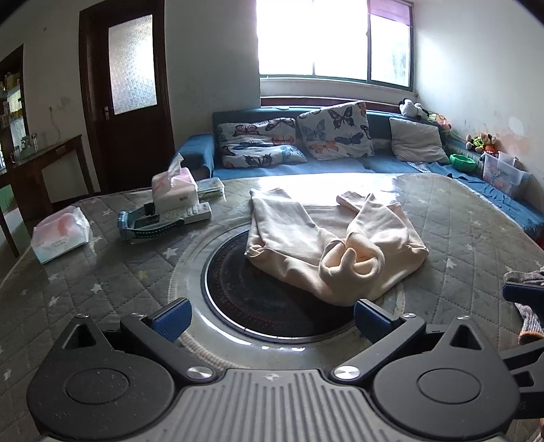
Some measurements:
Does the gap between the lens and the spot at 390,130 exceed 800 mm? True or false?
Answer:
true
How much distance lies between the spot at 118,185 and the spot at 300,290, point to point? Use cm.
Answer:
263.7
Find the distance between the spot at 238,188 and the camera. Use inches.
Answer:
22.7
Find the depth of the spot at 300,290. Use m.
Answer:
0.307
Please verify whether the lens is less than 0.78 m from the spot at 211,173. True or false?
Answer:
false
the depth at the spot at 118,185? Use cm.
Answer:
224.8
